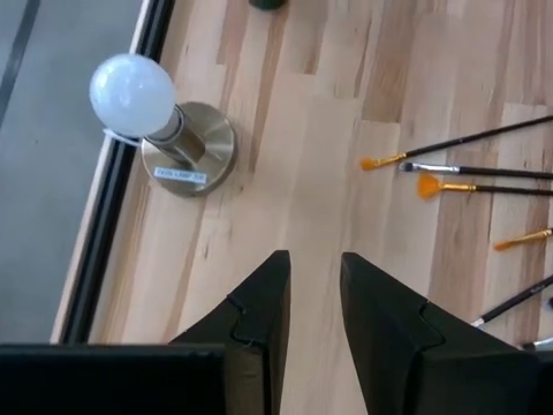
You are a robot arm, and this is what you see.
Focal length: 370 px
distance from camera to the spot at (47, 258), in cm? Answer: 139.7 centimeters or so.
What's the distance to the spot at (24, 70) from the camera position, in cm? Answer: Around 160.7 centimeters.
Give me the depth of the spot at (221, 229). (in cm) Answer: Estimated at 37.4 centimeters.
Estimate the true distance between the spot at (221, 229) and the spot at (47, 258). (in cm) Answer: 131.2 centimeters or so.
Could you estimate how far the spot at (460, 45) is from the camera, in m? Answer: It's 0.358 meters away.
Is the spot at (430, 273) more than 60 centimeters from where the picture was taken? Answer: No
